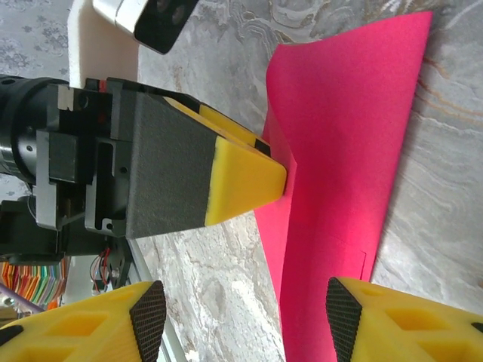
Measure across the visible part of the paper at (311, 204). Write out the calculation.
Real size ≈ 15.7 cm
Opposite edges: (282, 335), (352, 31)
Apparent size = √((352 − 282)² + (335 − 31)²) = 312 px
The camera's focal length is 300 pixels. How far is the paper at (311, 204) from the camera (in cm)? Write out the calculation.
Distance = focal length × real size / apparent size = 300 × 15.7 / 312 = 15.1 cm
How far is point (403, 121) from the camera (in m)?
0.12
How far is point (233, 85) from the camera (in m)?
0.23
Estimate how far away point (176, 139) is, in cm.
11.0
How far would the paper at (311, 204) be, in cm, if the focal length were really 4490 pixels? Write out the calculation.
Distance = focal length × real size / apparent size = 4490 × 15.7 / 312 = 225.9 cm
